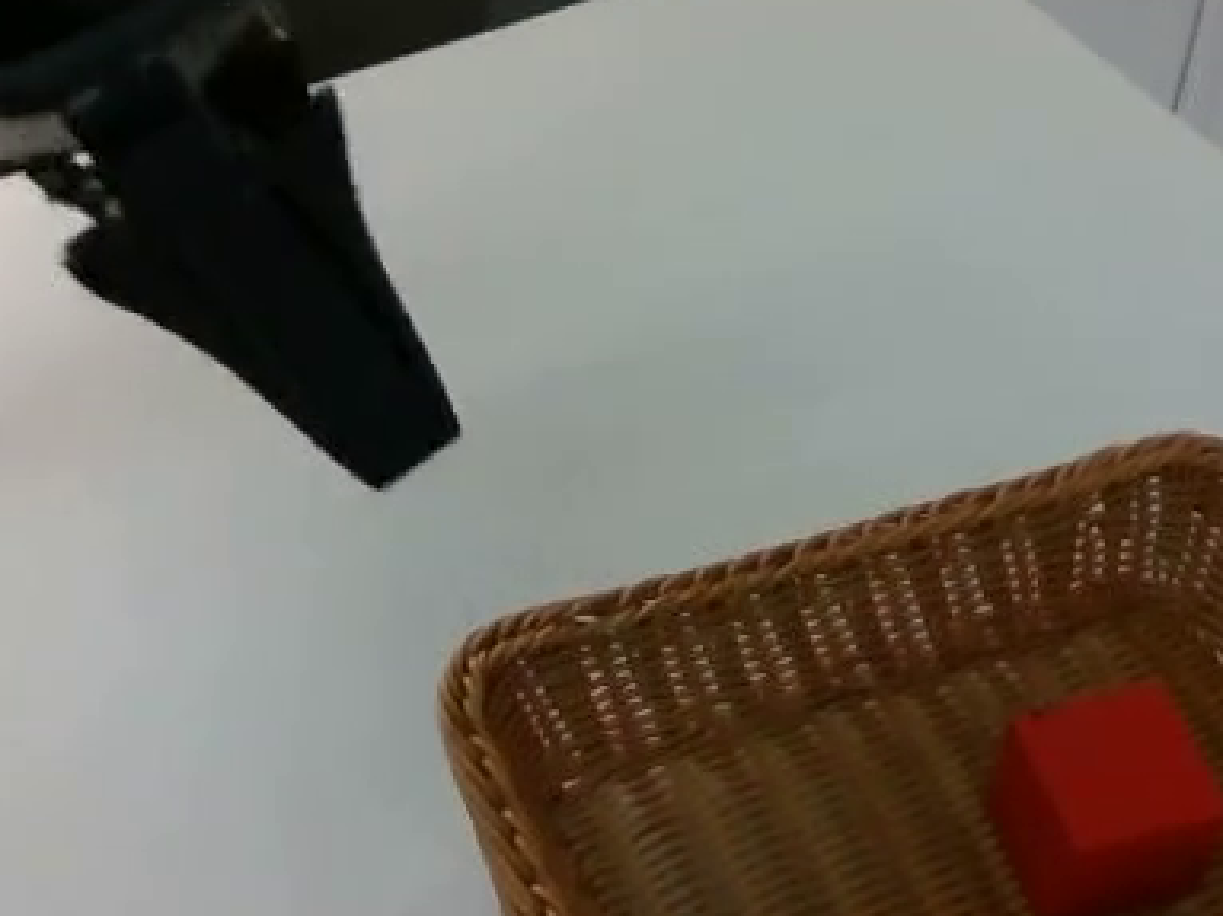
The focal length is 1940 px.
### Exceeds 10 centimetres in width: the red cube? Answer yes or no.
no

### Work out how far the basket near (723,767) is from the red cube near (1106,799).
13.0 centimetres

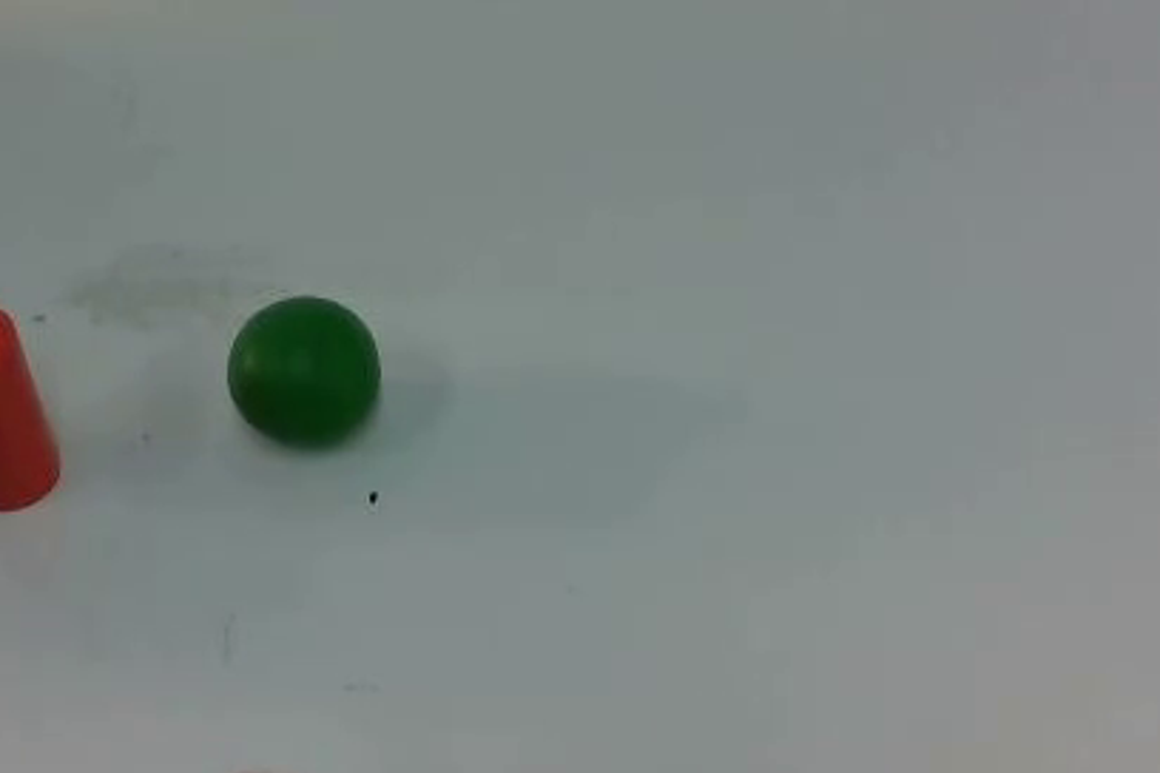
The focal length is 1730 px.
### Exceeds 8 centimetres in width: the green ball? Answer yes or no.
no

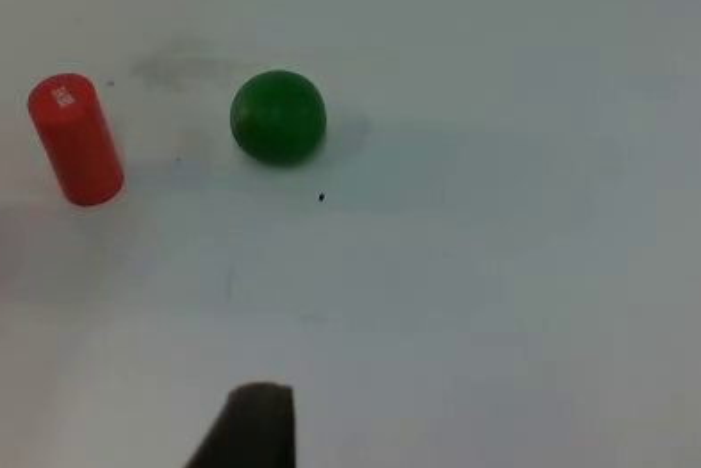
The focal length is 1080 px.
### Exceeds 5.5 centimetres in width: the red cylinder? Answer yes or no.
no

